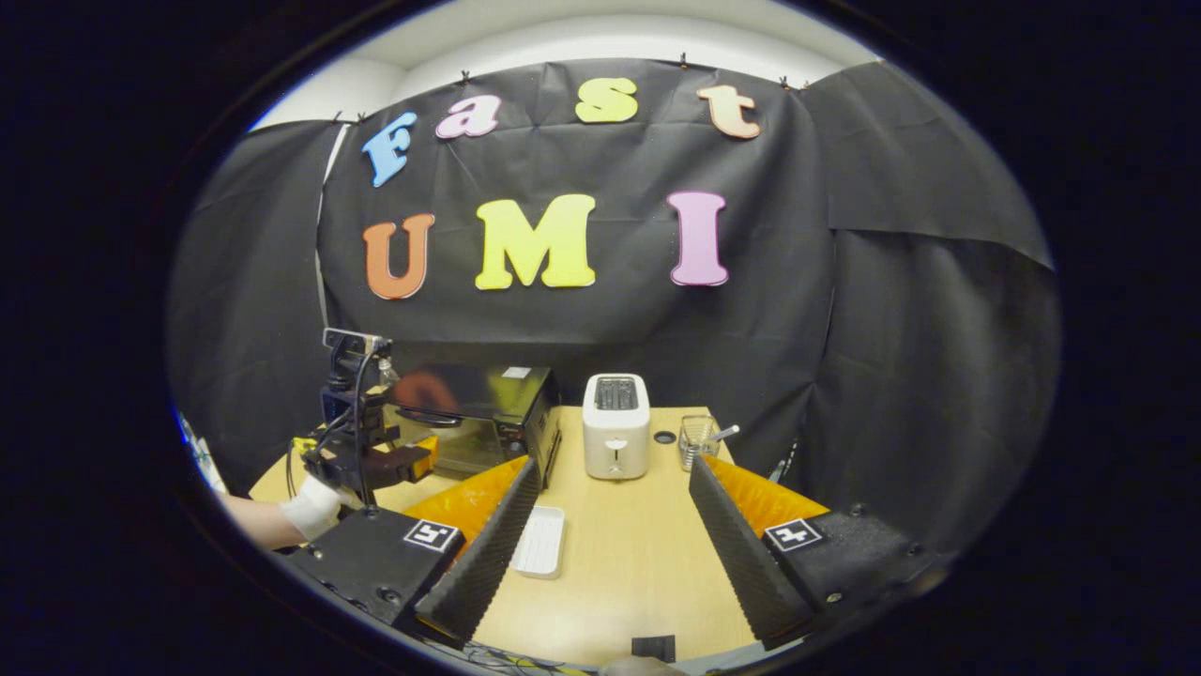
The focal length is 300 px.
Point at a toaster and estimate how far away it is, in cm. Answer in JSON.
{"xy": [615, 392], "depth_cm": 57.7}
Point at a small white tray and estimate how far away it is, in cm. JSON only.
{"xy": [539, 545], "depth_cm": 35.0}
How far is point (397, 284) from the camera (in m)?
0.78
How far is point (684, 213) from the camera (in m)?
0.70
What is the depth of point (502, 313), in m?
0.81
